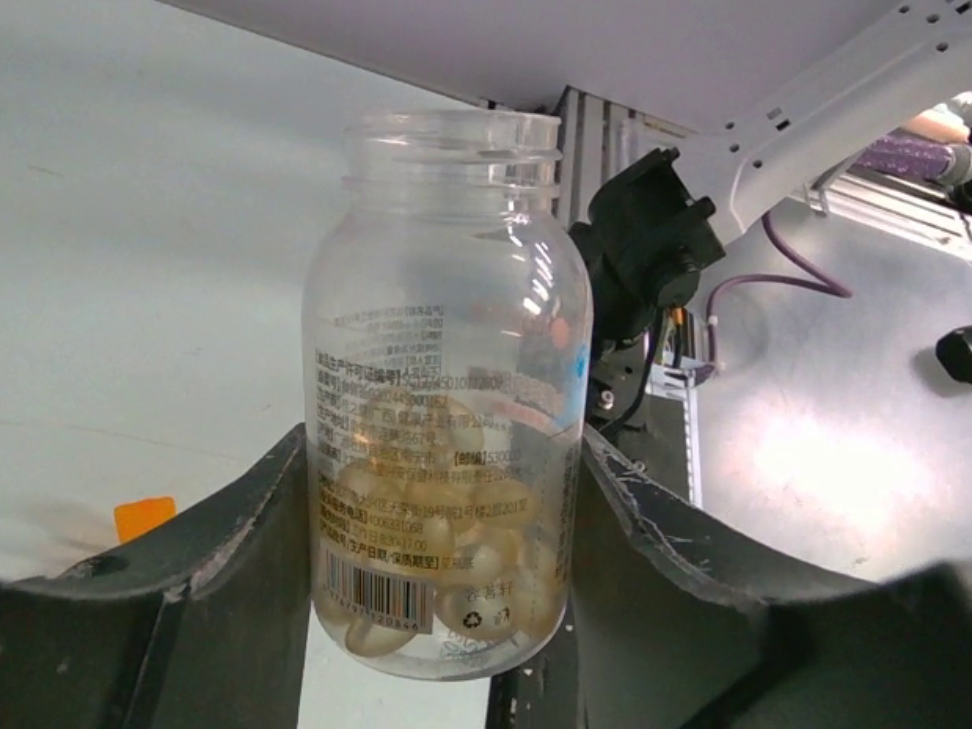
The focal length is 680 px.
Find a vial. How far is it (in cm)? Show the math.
Location: (446, 308)
Edges: (447, 112), (447, 679)
Span in pixels = 679 − 112 = 567 px
True span ≈ 8.7 cm
Distance from the camera = focal length × true span ÷ span in pixels = 680 × 8.7 ÷ 567 = 10.4 cm
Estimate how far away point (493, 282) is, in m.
0.098
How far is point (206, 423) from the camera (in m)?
0.428
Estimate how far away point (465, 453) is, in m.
0.101
